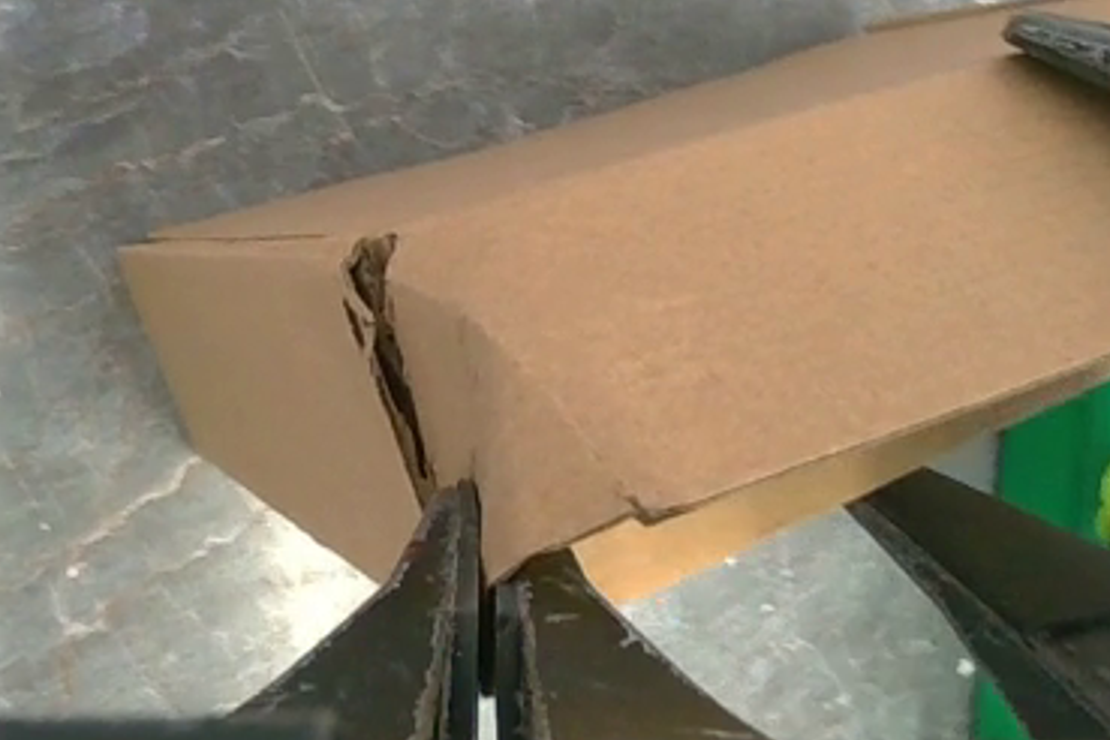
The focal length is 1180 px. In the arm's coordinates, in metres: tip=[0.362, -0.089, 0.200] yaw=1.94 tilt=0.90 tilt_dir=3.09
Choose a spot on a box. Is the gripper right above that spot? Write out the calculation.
Box: at (684, 320)
Going straight down, the gripper lands at: (351, 460)
Offset right in the picture ≈ 0.017 m
Offset up in the picture ≈ 0.025 m
Picture right, in the arm's axes = (cos(yaw), sin(yaw)) = (cos(1.94), sin(1.94)) = (-0.361, 0.933)
Picture up, in the arm's axes = (-sin(yaw), cos(yaw)) = (-0.933, -0.361)
Move = offset right · picture right + offset up · picture up = 0.017 · (-0.361, 0.933) + 0.025 · (-0.933, -0.361) = (-0.029, 0.007) m
Goal = tip + move = (0.362, -0.089) + (-0.029, 0.007) = (0.333, -0.082) m
Distance to move = √((-0.029)² + 0.007²) = 0.030 m
Lined up (within 0.02 m)? 0.030 ≥ 0.02, so no
